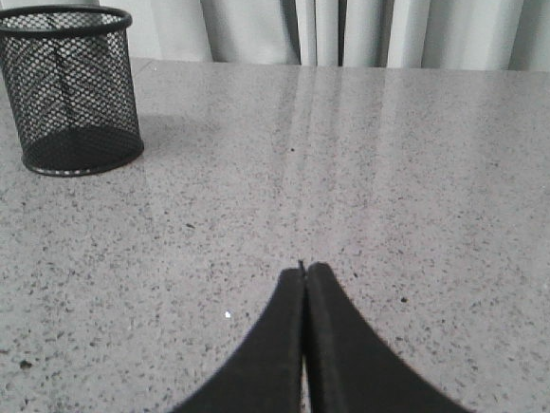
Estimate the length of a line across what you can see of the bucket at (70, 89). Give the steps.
Physical size ~ 12.7 cm
Edges: (62, 5), (78, 176)
Apparent size = sqrt((78 - 62)**2 + (176 - 5)**2) = 172 px
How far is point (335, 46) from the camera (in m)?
0.597
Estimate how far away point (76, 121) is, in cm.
30.3
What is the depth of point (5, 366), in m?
0.179
